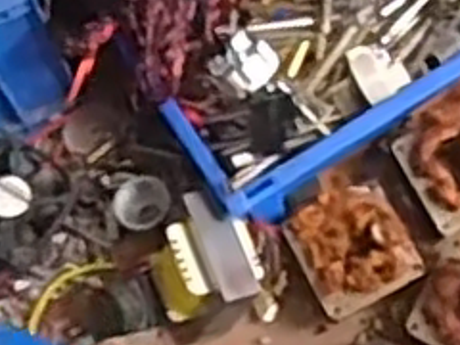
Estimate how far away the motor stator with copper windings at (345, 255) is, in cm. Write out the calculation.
Edges: (323, 177), (387, 297)
Actual span ≈ 10.1 cm
Apparent span = √((387 − 323)² + (297 − 177)²) = 136 px
Focal length ≈ 1100 px
Depth = focal length × actual span / apparent span = 1100 × 10.1 / 136 = 81.7 cm
